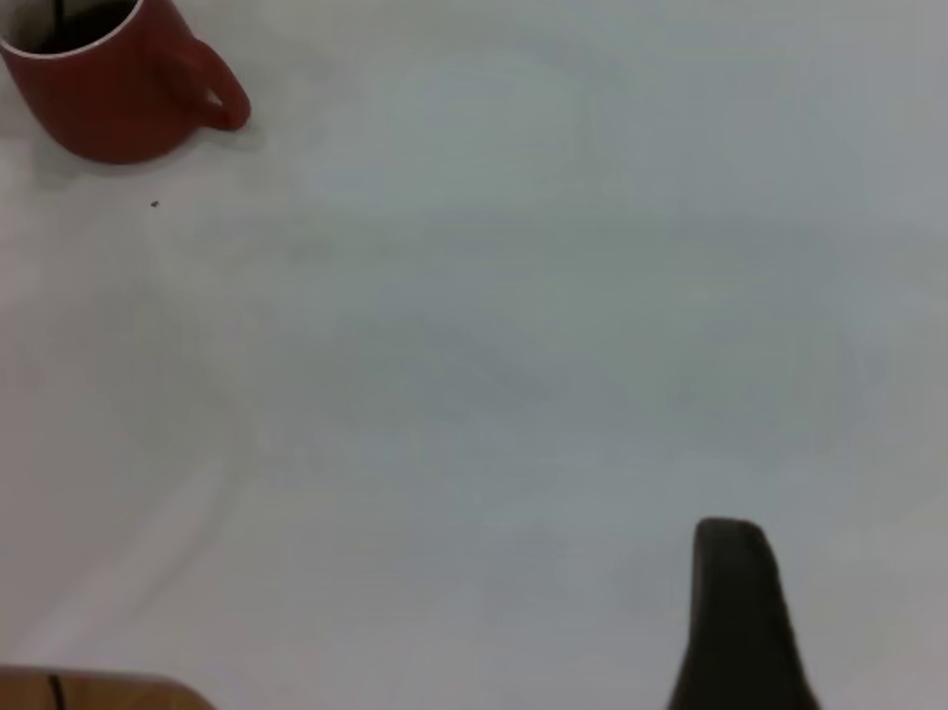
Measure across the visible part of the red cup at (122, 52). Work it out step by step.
Real size ~ 9.4 cm
Opposite edges: (40, 121), (175, 9)
Size in the image = sqrt((175 - 40)**2 + (121 - 9)**2) = 175 px
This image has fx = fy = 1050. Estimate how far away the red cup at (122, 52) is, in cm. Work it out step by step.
Distance = focal length * real size / size in the image = 1050 * 9.4 / 175 = 56.4 cm
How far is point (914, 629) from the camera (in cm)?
45.9
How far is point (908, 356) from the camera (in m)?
0.520
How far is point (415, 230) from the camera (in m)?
0.564
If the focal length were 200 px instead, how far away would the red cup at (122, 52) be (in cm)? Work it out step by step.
Distance = focal length * real size / size in the image = 200 * 9.4 / 175 = 10.7 cm
